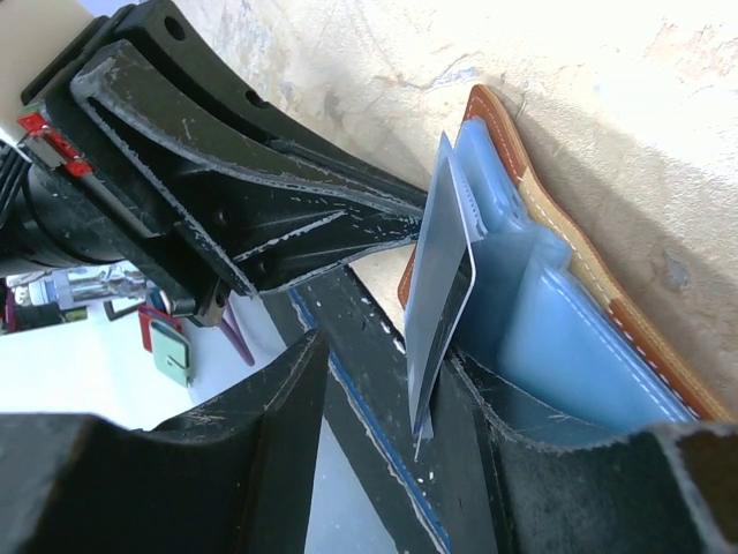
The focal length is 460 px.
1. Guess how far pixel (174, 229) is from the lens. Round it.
16 cm
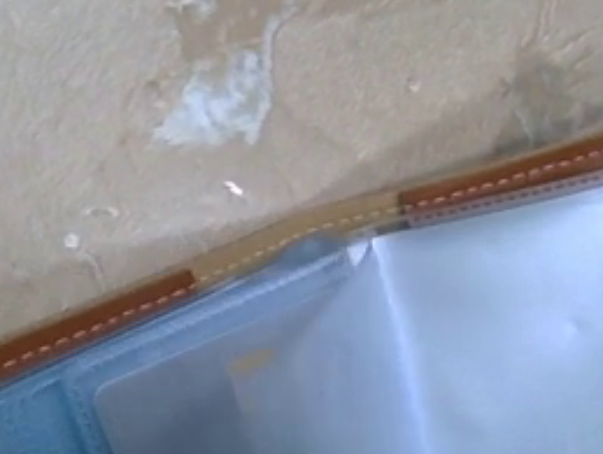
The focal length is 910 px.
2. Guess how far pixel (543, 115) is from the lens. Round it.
20 cm
